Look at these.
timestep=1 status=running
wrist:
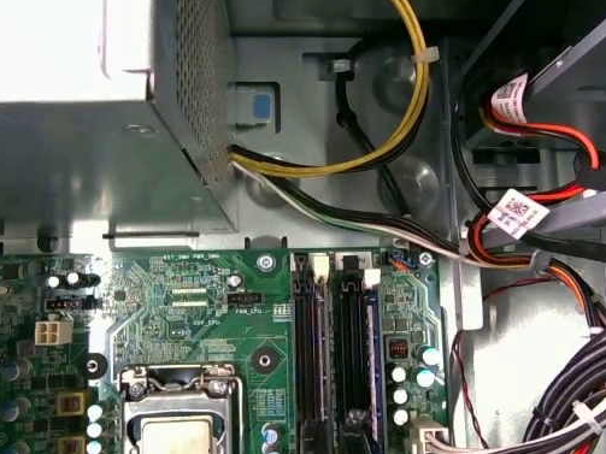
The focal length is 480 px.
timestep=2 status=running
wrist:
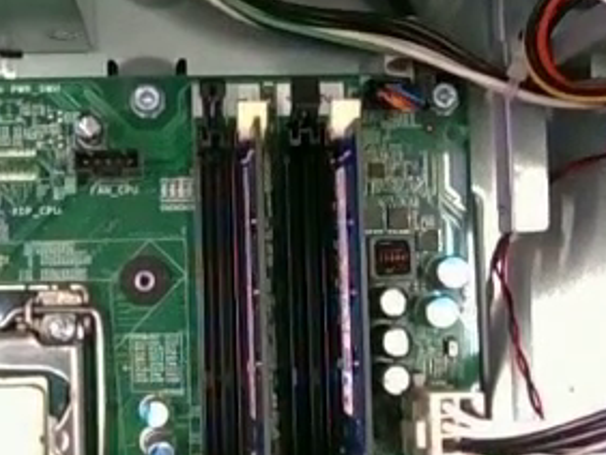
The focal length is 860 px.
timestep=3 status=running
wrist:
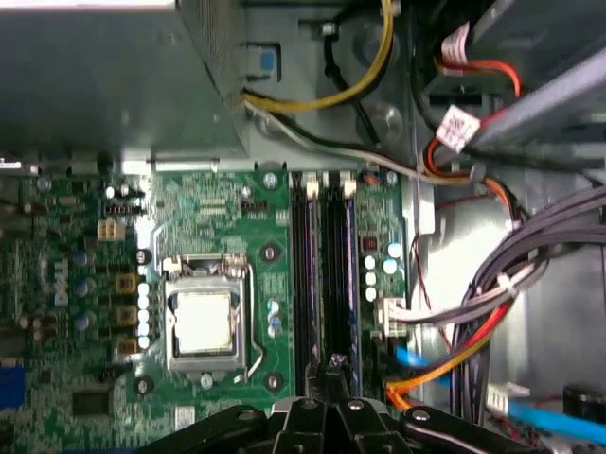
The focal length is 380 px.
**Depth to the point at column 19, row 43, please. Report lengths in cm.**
about 9.6 centimeters

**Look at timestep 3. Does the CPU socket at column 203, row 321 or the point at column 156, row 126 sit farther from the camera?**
the CPU socket at column 203, row 321

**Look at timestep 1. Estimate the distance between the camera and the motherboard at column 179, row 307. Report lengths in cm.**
about 21.1 centimeters

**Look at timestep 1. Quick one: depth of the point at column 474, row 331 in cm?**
about 22.8 centimeters

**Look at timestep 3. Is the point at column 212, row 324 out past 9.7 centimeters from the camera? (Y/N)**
Y

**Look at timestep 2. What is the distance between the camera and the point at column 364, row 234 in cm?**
about 19.5 centimeters

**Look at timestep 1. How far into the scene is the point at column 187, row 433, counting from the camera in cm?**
about 19.7 centimeters

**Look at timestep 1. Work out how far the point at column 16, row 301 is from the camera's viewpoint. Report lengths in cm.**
about 20.8 centimeters

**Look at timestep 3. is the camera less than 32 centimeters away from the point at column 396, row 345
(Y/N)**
Y

